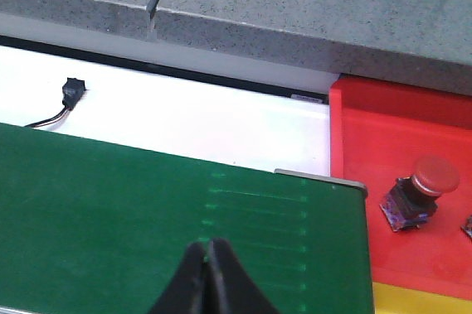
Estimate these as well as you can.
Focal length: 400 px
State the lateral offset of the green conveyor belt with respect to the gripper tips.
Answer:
left 10.7 centimeters
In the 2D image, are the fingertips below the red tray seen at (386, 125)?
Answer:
yes
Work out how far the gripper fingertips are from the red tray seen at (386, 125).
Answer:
42.9 centimeters
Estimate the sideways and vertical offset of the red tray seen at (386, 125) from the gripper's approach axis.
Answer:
right 21.4 centimeters, down 5.8 centimeters
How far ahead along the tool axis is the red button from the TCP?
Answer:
21.8 centimeters
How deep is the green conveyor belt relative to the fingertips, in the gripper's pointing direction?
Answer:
17.1 centimeters
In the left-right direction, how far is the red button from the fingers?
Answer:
right 19.3 centimeters
